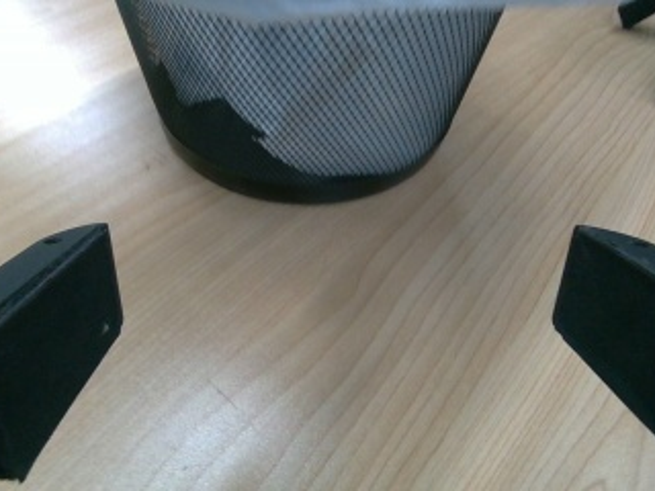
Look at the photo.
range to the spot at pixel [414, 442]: 18 cm
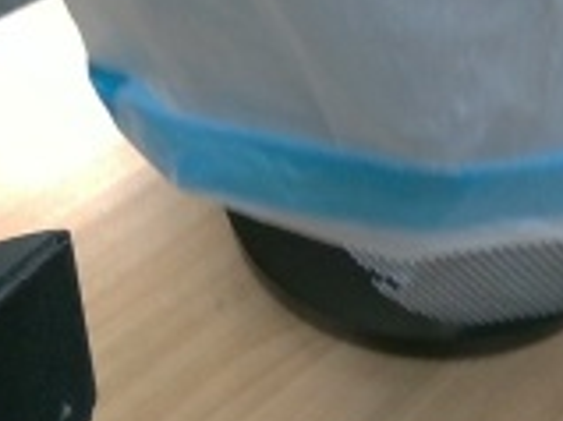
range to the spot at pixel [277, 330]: 31 cm
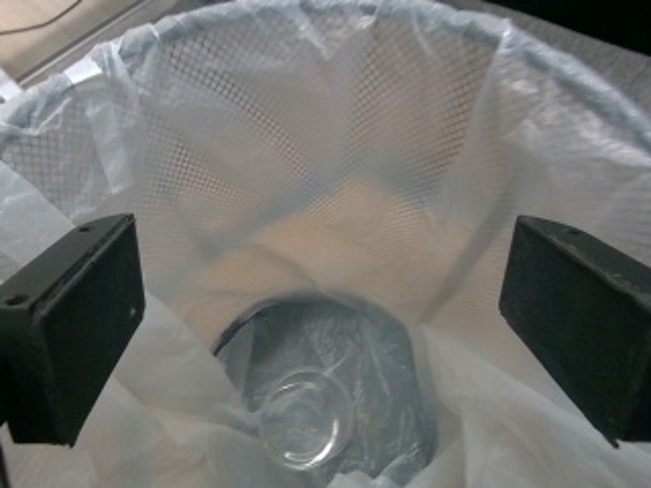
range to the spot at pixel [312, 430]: 34 cm
